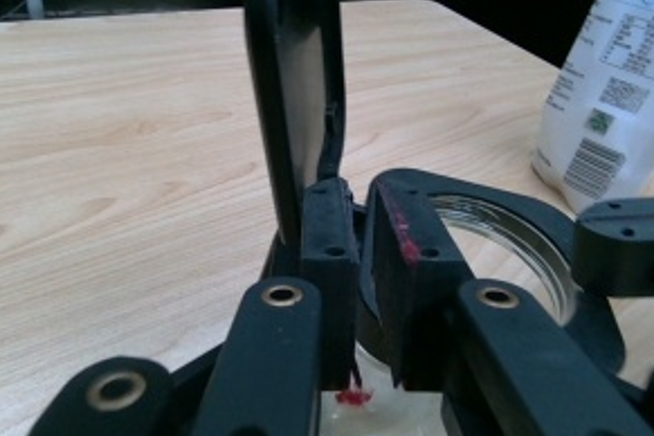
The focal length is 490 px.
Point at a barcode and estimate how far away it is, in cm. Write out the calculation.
Position in the image: (594, 165)
Edge pixels: (582, 192), (605, 146)
Apparent size = √((605 − 582)² + (192 − 146)²) = 51 px
True size ≈ 3.1 cm
Depth = focal length × true size / apparent size = 490 × 3.1 / 51 = 29.8 cm
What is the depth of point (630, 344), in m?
0.234
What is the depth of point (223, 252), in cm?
23.8
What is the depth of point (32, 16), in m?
1.379
